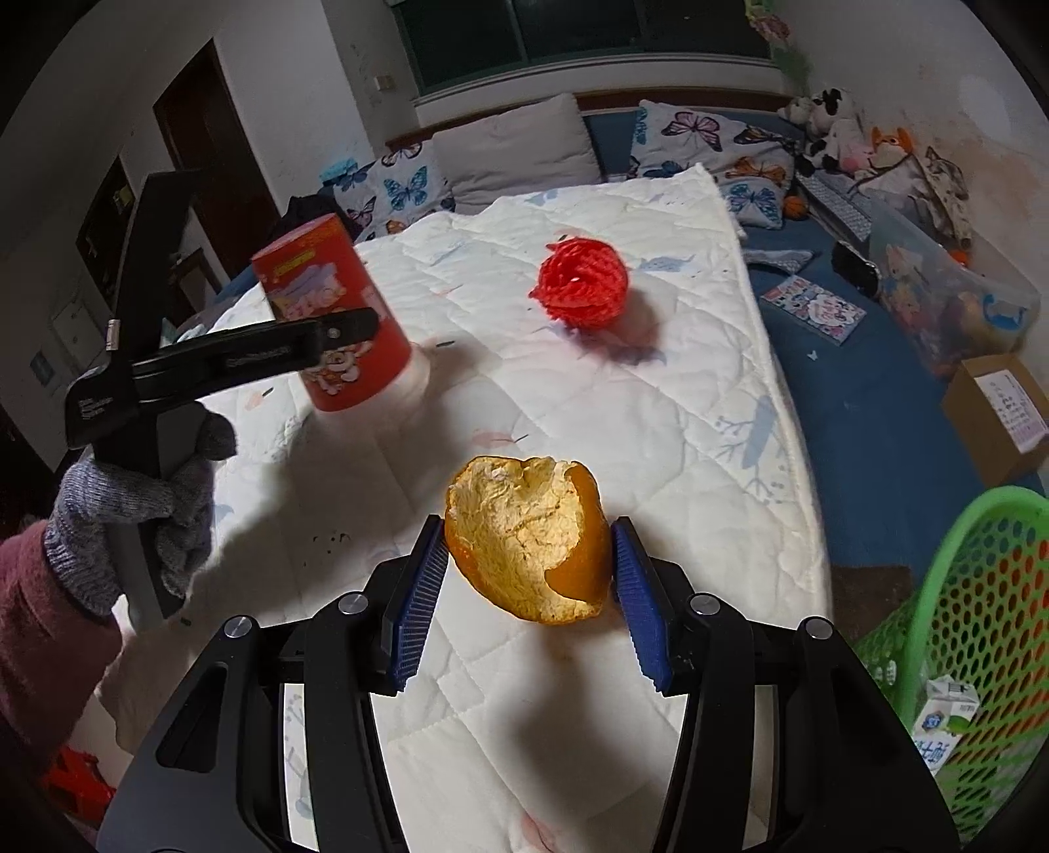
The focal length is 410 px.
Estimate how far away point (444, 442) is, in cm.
21.9
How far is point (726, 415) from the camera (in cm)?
18.5
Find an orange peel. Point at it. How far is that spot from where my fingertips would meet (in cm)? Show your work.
Where the fingertips would meet: at (530, 534), depth: about 12.9 cm
Orange peel: at (525, 539), depth: about 10.7 cm
Ahead = object depth - fingertip depth = 10.7 - 12.9 = -2.2 cm
Right of the fingertips: about -0.2 cm
Down from the fingertips: about -0.5 cm
Distance = sqrt(ahead^2 + right^2 + down^2) = sqrt((-2.2)^2 + (-0.2)^2 + (-0.5)^2) = 2.3 cm
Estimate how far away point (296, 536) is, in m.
0.20
